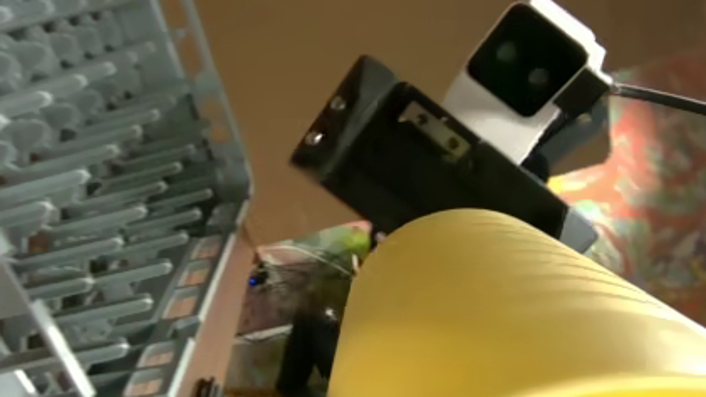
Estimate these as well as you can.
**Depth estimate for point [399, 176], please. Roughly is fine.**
Maybe 28 centimetres.

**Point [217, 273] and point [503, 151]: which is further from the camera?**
Point [217, 273] is the farther one.

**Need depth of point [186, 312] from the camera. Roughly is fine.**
About 45 centimetres.

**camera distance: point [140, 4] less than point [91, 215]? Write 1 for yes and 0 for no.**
0

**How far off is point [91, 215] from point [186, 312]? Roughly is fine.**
That's roughly 12 centimetres.

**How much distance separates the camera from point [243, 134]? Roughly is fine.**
80 centimetres.

